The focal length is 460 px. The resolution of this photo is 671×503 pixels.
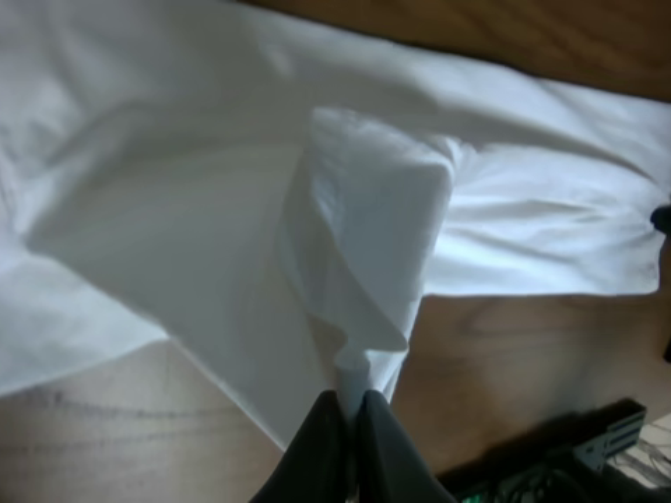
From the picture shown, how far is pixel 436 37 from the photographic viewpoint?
292 millimetres

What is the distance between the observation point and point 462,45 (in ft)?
0.998

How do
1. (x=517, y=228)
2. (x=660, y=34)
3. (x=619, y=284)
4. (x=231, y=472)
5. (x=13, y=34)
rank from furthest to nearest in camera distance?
1. (x=619, y=284)
2. (x=660, y=34)
3. (x=517, y=228)
4. (x=231, y=472)
5. (x=13, y=34)

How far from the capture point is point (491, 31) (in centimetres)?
31.3

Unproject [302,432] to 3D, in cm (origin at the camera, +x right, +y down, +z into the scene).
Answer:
(-0.5, 2.9, 7.3)

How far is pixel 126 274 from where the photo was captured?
8.62 inches

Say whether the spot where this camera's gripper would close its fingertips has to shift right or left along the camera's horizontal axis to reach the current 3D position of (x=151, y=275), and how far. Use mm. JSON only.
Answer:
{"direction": "left", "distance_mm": 91}

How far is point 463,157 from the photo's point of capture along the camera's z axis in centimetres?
31.0

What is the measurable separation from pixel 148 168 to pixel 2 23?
0.078 meters

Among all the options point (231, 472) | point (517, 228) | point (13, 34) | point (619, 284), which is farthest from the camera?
point (619, 284)

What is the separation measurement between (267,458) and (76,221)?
207 millimetres

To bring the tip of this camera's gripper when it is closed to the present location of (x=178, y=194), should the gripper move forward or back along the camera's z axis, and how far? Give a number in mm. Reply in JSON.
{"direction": "forward", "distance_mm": 132}

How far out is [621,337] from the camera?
0.537 metres

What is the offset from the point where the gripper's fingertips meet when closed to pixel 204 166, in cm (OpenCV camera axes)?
(-6.9, -7.7, 14.0)

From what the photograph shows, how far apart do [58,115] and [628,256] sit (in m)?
0.532

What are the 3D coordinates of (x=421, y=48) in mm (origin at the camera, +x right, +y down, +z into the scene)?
(55, -130, 288)

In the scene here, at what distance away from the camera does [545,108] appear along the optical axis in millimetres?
359

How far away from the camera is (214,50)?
230 millimetres

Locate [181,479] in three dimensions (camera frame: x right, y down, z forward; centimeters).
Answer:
(-9.8, 14.6, 29.0)

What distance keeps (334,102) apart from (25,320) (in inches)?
7.56

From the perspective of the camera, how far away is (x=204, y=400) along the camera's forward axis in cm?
28.3

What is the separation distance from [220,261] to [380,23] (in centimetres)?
17.0

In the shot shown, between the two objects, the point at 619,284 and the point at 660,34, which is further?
the point at 619,284

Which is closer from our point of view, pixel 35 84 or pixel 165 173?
pixel 35 84

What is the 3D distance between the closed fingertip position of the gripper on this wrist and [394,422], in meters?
0.021

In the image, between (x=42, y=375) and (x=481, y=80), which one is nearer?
(x=42, y=375)

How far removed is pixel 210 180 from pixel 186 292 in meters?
0.058
